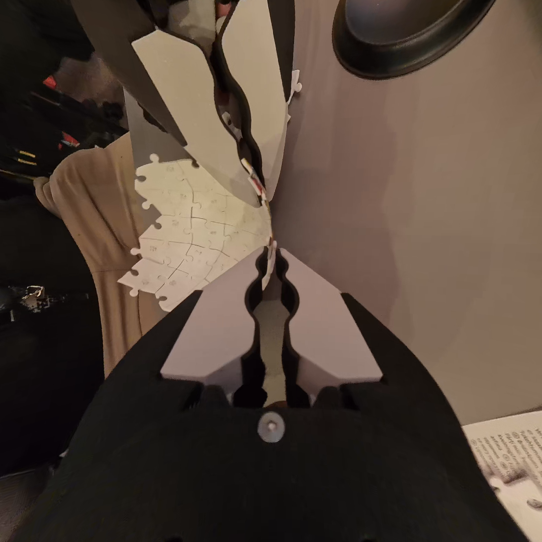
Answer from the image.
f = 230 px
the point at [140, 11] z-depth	9.2 cm
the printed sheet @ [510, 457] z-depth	11.6 cm
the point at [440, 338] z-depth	13.0 cm
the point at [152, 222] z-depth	24.1 cm
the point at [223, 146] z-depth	12.4 cm
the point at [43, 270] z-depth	26.8 cm
